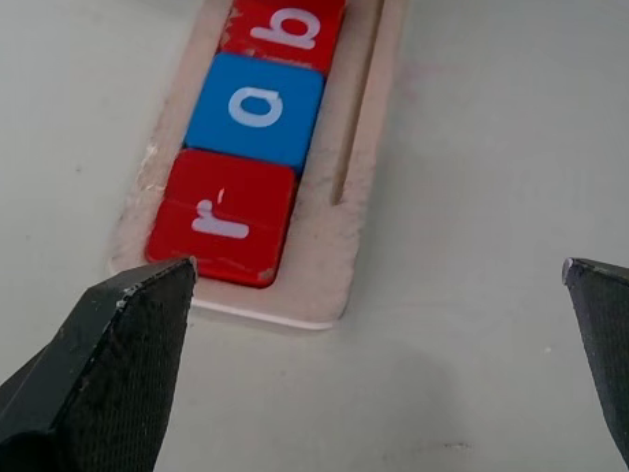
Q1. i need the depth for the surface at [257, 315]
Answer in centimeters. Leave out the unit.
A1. 12.8

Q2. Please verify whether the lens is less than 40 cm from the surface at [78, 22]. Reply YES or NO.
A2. YES.

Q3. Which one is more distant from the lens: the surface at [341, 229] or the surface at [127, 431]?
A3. surface at [341, 229]

